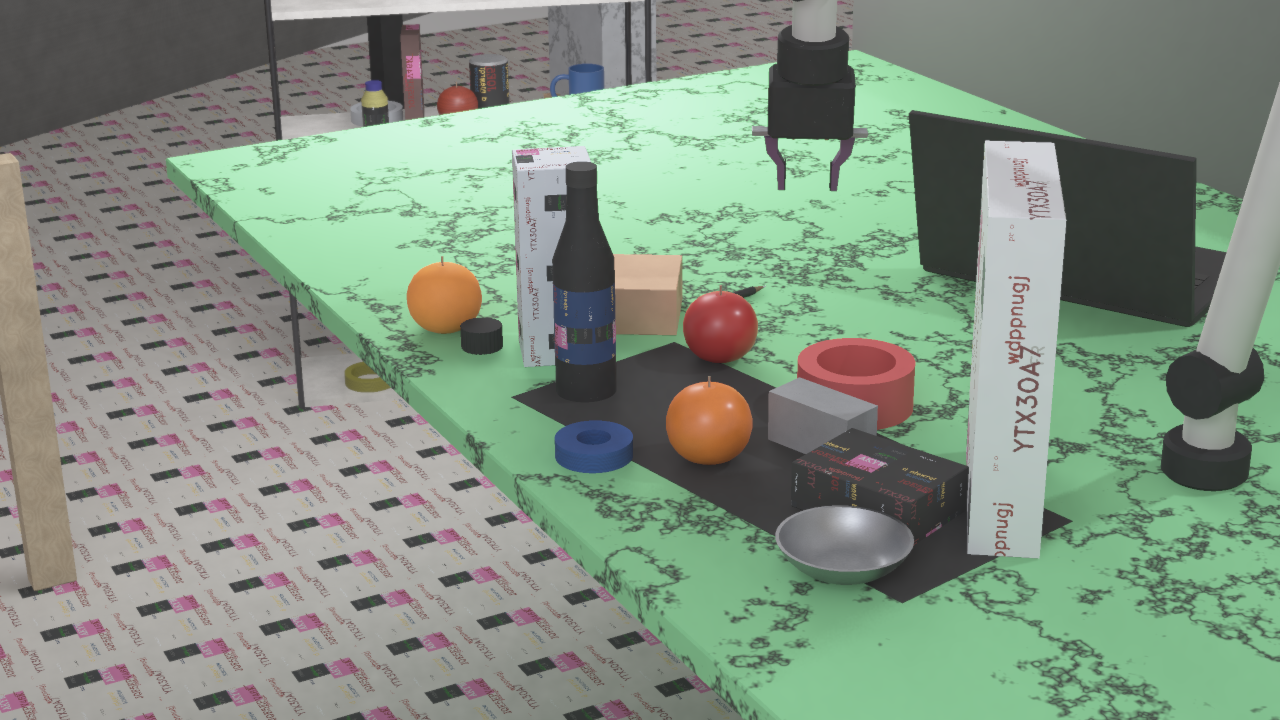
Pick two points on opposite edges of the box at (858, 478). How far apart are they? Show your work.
Actual size ≈ 14.8 cm
Opposite edges: (797, 459), (962, 512)
Size in pixels = √((962 - 797)² + (512 - 459)²) = 173 px
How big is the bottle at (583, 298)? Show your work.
Actual size ≈ 23.7 cm
Opposite edges: (581, 161), (586, 401)
Size in pixels = √((586 - 581)² + (401 - 161)²) = 240 px
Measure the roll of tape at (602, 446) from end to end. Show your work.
Actual size ≈ 7.0 cm
Opposite edges: (555, 446), (632, 446)
Size in pixels = 632 - 555 = 77 px
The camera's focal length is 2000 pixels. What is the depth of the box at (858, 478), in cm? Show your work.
Depth = focal length × actual size / size in pixels = 2000 × 14.8 / 173 = 171.1 cm
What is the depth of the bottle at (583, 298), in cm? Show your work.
Depth = focal length × actual size / size in pixels = 2000 × 23.7 / 240 = 197.5 cm
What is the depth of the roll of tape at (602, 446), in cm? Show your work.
Depth = focal length × actual size / size in pixels = 2000 × 7.0 / 77 = 181.8 cm
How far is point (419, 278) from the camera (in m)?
2.081
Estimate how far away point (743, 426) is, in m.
1.788
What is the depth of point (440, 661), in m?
3.009
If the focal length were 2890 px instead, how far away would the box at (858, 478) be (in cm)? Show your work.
Depth = focal length × actual size / size in pixels = 2890 × 14.8 / 173 = 247.2 cm
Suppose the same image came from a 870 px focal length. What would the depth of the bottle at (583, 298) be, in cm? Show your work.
Depth = focal length × actual size / size in pixels = 870 × 23.7 / 240 = 85.9 cm
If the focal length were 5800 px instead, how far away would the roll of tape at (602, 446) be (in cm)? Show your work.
Depth = focal length × actual size / size in pixels = 5800 × 7.0 / 77 = 527.3 cm
